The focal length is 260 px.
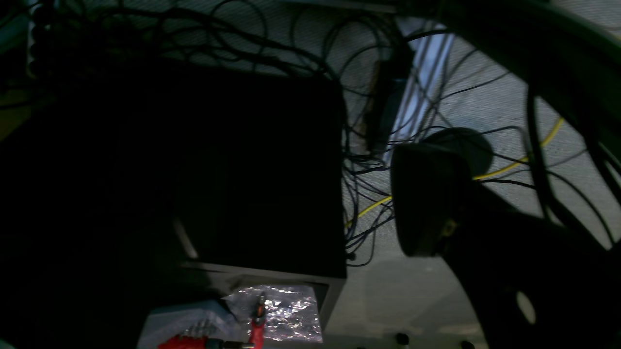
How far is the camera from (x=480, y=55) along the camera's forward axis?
0.590m

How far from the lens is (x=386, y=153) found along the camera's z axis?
0.697 metres

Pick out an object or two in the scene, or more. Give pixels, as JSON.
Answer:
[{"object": "black box", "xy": [218, 169]}]

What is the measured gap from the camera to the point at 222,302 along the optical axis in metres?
0.294

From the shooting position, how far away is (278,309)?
0.288 metres

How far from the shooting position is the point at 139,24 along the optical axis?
53.2 centimetres

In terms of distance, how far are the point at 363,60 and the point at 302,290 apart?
493 millimetres

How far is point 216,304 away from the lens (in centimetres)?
29.4

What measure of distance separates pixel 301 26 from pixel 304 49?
0.141 feet

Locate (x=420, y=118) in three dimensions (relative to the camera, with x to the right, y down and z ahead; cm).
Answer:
(25.2, -14.2, 63.1)

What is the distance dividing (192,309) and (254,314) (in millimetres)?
67

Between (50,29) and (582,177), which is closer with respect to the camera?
(50,29)

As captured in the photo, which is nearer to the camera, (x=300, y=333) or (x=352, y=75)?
(x=300, y=333)

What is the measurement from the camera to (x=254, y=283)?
26.2 cm

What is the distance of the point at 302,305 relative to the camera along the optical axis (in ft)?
0.923

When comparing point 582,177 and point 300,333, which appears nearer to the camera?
point 300,333

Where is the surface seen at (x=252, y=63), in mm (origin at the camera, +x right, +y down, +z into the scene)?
(-140, -253, 583)

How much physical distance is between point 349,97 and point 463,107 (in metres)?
0.293
